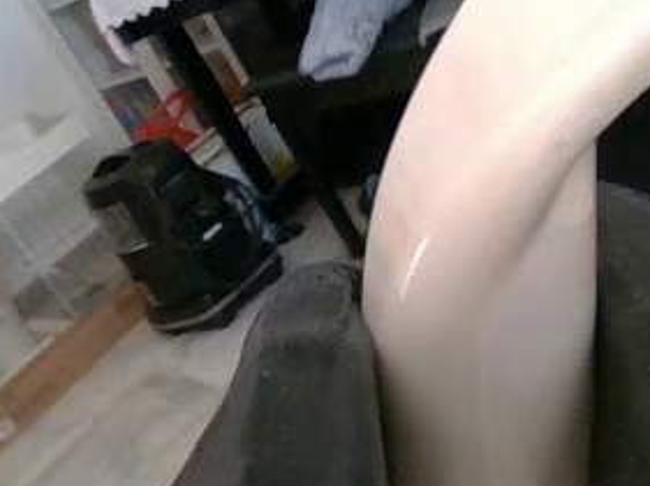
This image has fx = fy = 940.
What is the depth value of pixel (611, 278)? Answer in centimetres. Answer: Approx. 7.2cm.
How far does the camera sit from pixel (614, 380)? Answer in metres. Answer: Approx. 0.067m.
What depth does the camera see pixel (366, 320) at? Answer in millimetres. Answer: Approx. 84mm.
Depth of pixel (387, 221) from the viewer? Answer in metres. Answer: Approx. 0.084m.
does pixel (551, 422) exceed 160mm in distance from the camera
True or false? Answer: False.
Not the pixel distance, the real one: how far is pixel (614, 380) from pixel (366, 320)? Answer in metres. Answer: Approx. 0.024m.
